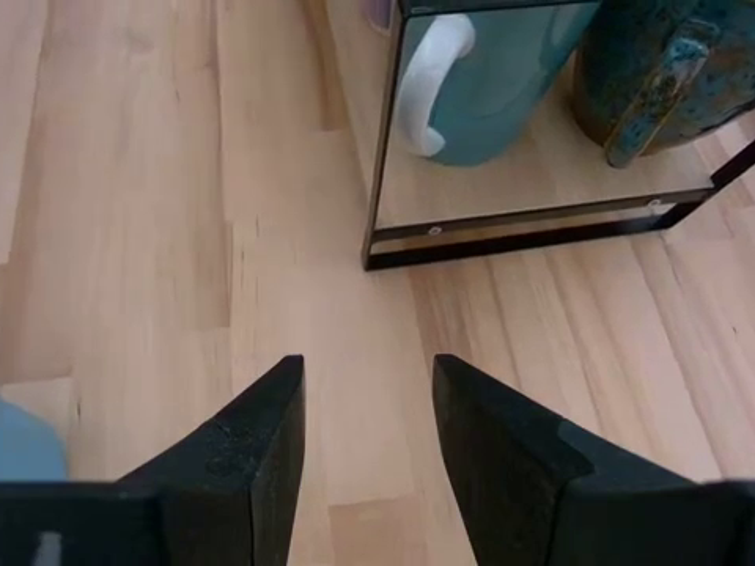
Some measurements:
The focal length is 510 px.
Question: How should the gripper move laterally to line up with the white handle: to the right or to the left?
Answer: right

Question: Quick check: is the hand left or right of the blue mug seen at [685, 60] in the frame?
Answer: left

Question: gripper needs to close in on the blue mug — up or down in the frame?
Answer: up

